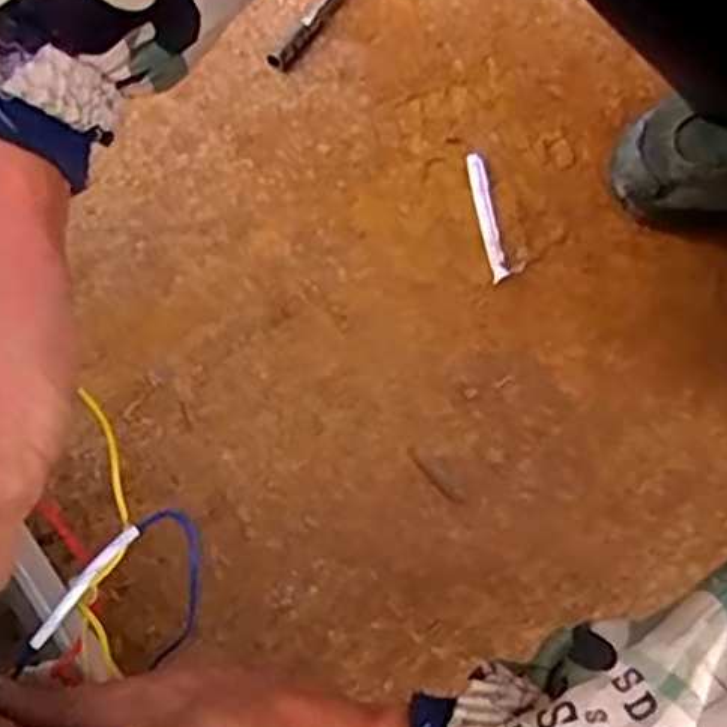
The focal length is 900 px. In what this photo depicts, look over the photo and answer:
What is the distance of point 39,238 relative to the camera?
23.3 centimetres

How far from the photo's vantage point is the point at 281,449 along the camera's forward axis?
1.706ft

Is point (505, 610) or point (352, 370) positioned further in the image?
point (352, 370)

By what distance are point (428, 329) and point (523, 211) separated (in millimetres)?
105

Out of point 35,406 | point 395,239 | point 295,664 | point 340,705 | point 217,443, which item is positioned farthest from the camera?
point 395,239

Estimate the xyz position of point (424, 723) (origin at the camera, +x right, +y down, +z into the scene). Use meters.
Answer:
(0.018, 0.106, 0.259)

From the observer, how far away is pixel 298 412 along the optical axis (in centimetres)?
52.9

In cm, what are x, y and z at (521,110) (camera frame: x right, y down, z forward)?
(10.8, -17.2, 62.3)

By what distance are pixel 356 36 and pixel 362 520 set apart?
355 millimetres

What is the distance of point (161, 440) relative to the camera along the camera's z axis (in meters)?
0.53

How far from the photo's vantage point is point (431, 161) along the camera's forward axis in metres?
0.61

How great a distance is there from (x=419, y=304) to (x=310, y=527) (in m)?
0.16

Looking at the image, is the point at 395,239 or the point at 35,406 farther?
the point at 395,239

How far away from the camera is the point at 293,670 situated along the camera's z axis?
1.526 ft

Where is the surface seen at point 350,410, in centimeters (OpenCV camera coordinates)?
(-0.7, 2.8, 53.0)

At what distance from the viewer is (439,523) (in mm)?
502

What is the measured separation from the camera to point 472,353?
542 millimetres

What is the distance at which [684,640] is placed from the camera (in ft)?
0.79

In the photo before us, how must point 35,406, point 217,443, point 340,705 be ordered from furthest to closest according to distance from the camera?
point 217,443 > point 340,705 > point 35,406

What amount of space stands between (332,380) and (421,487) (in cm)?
8.4

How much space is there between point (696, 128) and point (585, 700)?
42.7 cm

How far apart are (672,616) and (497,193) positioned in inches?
15.27

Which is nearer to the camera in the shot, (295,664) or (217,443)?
(295,664)
